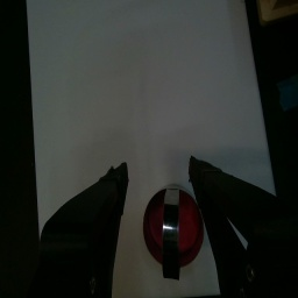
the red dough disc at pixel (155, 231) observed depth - 0.196 meters
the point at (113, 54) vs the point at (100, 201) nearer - The point at (100, 201)
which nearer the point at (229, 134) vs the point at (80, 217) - The point at (80, 217)
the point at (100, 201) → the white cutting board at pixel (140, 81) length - 0.141 meters
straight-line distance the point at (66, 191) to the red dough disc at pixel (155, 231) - 0.109 meters
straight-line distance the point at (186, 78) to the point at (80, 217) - 0.162 meters
